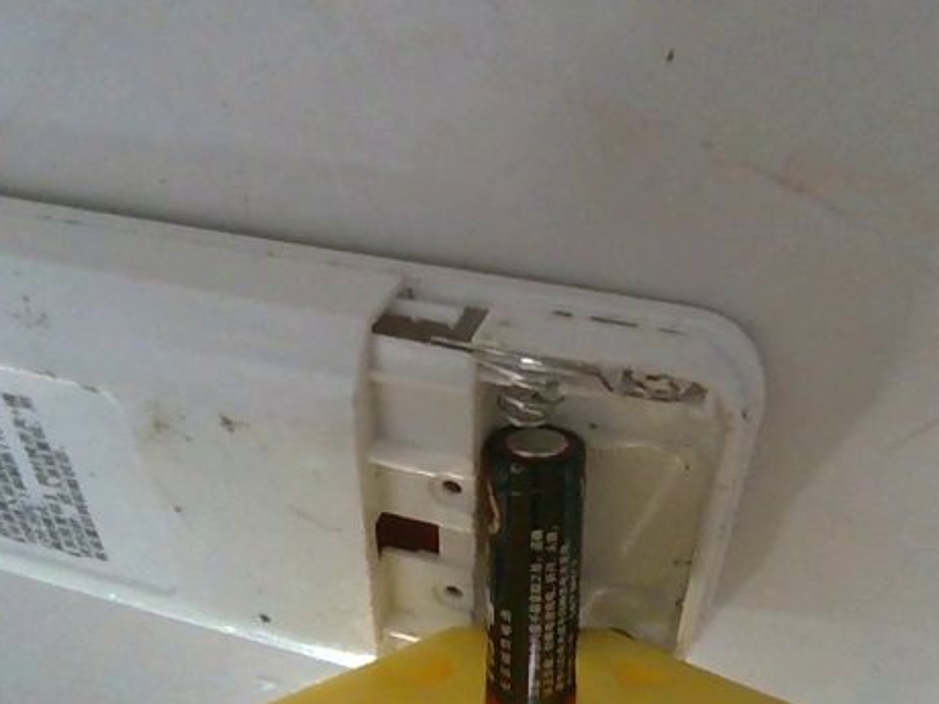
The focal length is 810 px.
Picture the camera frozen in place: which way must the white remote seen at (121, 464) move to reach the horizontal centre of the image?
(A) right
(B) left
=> (A) right
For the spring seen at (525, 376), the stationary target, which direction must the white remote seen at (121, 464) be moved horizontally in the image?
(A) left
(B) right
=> (B) right
